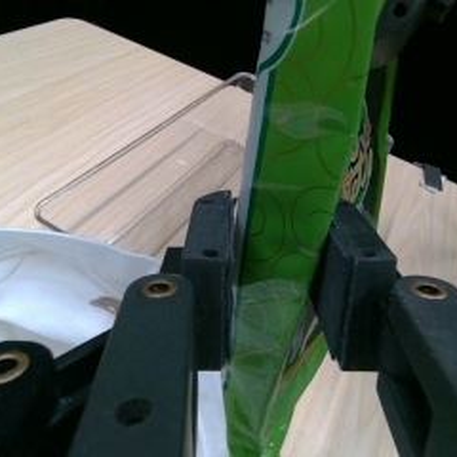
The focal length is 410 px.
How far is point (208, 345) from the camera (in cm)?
8.5
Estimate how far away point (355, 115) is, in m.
0.08
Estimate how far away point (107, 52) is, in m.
0.53
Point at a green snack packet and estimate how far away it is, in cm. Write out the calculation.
Pixel: (307, 119)
Edges: (238, 216), (327, 230)
Size in the image = √((327 - 238)² + (230 - 216)²) = 90 px
Actual size ≈ 1.9 cm
Distance = focal length × actual size / size in the image = 410 × 1.9 / 90 = 8.7 cm
